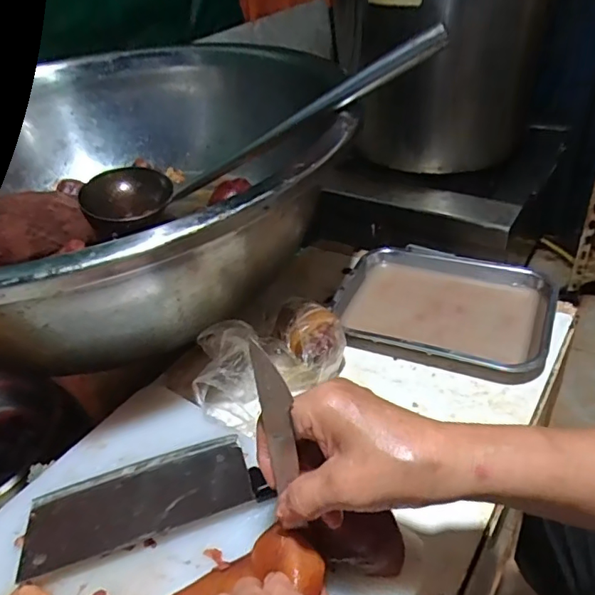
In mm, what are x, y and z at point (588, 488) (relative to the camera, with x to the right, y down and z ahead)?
(156, 102, 271)

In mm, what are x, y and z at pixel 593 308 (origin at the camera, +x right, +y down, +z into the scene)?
(928, 35, 1582)

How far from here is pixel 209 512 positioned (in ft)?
1.328

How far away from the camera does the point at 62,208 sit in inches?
26.29

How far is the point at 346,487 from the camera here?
271 mm

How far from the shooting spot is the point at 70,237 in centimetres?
65.5

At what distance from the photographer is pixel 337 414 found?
0.280 meters

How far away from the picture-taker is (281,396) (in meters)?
0.287

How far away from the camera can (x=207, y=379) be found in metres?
0.506

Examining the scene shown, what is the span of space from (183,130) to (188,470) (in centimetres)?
62.9

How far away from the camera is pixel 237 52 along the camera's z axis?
783mm

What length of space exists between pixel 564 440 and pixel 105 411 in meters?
0.511

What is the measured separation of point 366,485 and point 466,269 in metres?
0.441

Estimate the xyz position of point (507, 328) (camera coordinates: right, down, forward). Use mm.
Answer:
(237, 35, 572)

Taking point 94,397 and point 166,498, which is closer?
point 166,498

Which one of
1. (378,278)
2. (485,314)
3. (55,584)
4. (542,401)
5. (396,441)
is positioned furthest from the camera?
(378,278)

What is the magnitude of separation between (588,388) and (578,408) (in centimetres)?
8.7

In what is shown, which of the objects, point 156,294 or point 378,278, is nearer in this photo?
point 156,294

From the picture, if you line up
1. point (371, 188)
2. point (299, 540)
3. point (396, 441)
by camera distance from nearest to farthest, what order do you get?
1. point (396, 441)
2. point (299, 540)
3. point (371, 188)

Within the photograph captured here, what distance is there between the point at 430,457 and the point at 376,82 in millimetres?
360

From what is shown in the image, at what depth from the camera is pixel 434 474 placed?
0.864 ft

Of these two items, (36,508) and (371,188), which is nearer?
(36,508)

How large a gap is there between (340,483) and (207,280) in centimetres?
25.0
